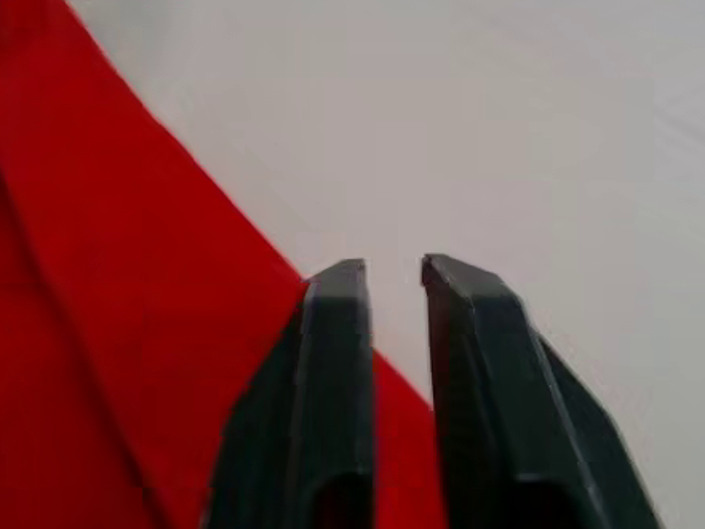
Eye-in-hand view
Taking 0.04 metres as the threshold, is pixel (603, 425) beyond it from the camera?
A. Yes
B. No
A.
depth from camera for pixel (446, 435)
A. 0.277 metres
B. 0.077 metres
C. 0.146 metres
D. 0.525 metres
B.
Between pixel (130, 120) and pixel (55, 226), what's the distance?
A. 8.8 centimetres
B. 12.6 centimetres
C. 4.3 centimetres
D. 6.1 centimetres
D.
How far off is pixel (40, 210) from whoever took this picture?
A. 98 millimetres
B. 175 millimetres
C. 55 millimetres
B.
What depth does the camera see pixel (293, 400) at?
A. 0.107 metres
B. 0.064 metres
B.
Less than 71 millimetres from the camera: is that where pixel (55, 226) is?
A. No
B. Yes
A.
